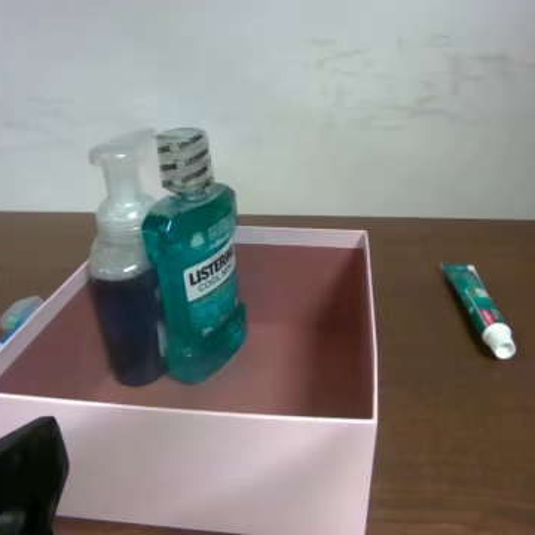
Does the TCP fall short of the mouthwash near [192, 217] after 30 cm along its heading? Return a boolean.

false

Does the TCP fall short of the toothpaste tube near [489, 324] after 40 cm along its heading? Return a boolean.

false

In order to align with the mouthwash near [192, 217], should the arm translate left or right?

left

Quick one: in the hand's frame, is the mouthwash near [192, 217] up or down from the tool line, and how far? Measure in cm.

down by 2.6

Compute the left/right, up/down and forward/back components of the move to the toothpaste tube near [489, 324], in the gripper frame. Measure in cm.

right by 15.3; down by 13.2; forward by 26.0

